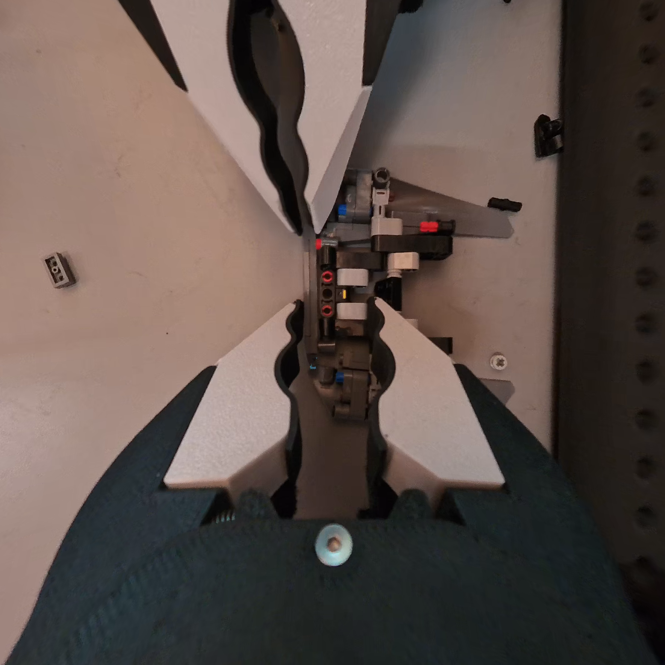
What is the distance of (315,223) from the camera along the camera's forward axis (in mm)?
140

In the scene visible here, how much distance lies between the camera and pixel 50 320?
0.505ft

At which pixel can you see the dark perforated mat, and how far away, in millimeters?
[631, 247], 140 millimeters

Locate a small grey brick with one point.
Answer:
[58,270]

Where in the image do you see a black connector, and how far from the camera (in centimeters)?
(547,135), 15.8 centimeters

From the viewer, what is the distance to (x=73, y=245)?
0.512 ft

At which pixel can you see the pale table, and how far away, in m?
[112, 364], 0.154 m

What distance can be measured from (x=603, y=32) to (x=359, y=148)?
0.131m

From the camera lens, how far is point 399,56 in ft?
0.539

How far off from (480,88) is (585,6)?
0.062 meters

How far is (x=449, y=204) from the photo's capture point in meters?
0.160

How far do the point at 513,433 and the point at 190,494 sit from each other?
2.85 inches

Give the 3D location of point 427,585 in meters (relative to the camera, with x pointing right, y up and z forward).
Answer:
(0.014, -0.037, 0.044)

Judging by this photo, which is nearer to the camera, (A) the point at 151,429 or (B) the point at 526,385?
(A) the point at 151,429

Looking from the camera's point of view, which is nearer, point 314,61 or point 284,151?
point 314,61

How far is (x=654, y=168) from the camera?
14.2 centimetres

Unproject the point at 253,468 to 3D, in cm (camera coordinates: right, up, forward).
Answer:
(-1.7, -2.9, 6.5)

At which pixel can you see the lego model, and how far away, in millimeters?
[350, 286], 145 millimeters

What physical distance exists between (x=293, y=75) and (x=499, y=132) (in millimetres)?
115

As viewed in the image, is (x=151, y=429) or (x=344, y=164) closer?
(x=151, y=429)

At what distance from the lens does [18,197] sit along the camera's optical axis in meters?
0.156

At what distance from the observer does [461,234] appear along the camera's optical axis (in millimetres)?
159
